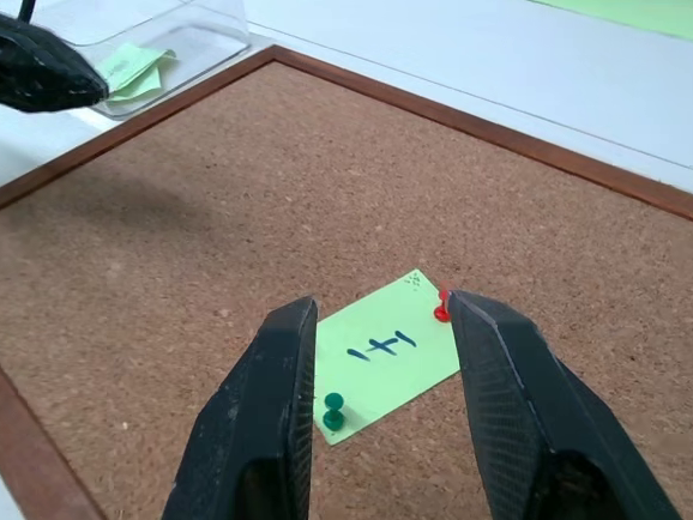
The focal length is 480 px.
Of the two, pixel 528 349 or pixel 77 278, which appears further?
pixel 77 278

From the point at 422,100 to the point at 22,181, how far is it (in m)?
0.25

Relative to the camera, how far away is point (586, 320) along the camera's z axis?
0.634 feet

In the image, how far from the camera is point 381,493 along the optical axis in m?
0.15

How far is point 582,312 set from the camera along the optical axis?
0.643 feet

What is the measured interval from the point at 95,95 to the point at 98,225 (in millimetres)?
83

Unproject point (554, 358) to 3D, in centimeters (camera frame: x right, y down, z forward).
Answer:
(3.1, 1.5, 7.1)

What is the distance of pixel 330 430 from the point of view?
0.17m

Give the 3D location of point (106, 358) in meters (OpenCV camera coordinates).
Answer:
(-0.100, 0.041, 0.194)

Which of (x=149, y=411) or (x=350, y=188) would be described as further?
(x=350, y=188)

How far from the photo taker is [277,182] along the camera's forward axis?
264 mm

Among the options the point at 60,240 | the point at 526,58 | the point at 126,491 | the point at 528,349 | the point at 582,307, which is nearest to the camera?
the point at 528,349

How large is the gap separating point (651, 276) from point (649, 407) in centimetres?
6.5

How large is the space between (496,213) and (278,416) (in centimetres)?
20.0

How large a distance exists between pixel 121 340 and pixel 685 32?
44.3 cm

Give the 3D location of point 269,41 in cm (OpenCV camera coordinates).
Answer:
(-6.4, -18.0, 38.8)

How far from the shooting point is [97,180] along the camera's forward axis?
276 millimetres

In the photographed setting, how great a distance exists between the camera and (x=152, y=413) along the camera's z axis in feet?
0.58

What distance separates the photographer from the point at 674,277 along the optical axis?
8.07 inches

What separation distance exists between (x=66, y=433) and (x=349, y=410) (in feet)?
0.35

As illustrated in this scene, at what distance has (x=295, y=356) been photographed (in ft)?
0.24

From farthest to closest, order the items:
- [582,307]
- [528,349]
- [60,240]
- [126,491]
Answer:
1. [60,240]
2. [582,307]
3. [126,491]
4. [528,349]
